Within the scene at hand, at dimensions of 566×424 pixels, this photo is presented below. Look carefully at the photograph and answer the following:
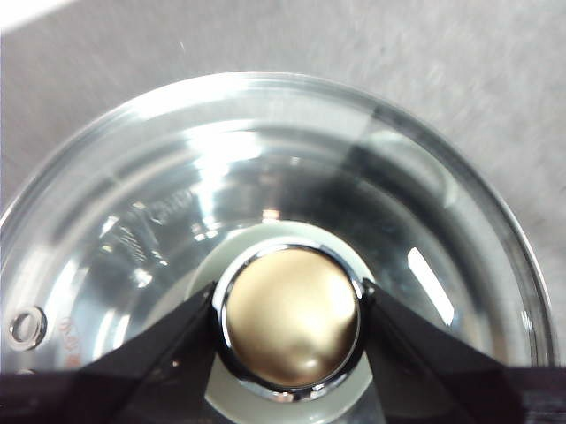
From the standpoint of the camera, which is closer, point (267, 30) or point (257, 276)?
point (257, 276)

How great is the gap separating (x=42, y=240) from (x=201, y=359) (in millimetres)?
131

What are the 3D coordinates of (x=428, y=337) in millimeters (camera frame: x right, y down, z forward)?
(31, 28, 91)

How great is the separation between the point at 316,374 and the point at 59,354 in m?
0.14

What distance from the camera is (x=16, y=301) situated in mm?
182

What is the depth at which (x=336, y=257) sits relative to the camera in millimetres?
121

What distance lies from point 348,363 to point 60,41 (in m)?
0.49

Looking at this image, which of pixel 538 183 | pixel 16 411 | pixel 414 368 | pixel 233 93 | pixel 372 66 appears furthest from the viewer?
pixel 372 66

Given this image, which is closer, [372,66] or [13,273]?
[13,273]

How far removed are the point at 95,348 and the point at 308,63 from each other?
0.38 meters

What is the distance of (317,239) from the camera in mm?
130

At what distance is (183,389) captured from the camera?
0.306ft

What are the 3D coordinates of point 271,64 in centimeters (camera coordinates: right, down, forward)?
(-2.0, -17.0, 46.0)

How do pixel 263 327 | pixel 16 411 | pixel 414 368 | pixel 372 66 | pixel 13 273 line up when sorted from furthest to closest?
pixel 372 66 → pixel 13 273 → pixel 263 327 → pixel 414 368 → pixel 16 411

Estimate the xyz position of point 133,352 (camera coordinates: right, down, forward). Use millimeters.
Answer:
(-33, 30, 86)

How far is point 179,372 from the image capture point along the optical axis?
9.0 centimetres

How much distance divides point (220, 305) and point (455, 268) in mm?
143

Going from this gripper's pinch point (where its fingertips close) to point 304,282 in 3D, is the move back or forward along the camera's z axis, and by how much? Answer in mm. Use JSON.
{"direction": "back", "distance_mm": 20}

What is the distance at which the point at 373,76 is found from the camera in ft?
1.53

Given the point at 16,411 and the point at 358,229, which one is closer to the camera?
the point at 16,411

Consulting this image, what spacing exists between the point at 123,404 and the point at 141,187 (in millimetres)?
169

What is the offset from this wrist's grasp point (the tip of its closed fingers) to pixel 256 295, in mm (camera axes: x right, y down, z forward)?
(-9, -4, -21)

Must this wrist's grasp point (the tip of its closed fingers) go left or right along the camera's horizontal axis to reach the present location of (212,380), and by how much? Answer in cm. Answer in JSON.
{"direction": "left", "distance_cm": 2.4}

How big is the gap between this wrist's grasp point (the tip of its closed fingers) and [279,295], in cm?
2.3

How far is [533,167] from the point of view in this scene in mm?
425

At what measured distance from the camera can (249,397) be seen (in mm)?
123

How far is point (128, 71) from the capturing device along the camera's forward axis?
0.43m
